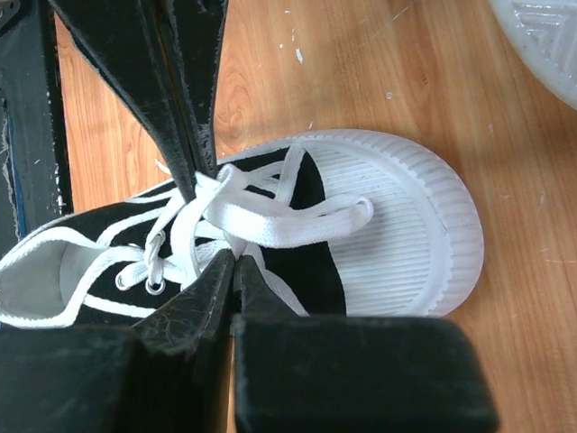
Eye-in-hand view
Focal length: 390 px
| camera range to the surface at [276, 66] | 0.210 m. |
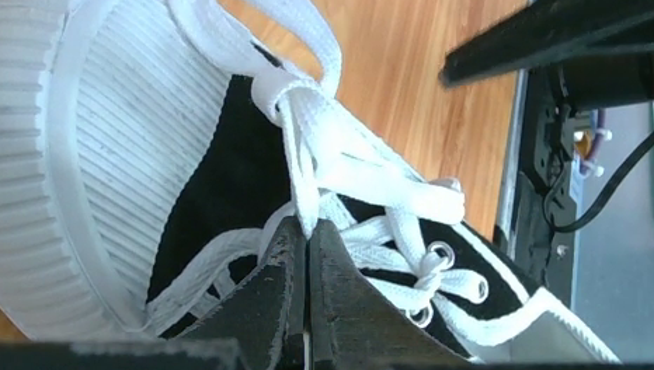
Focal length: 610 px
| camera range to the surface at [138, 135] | 0.124 m. |
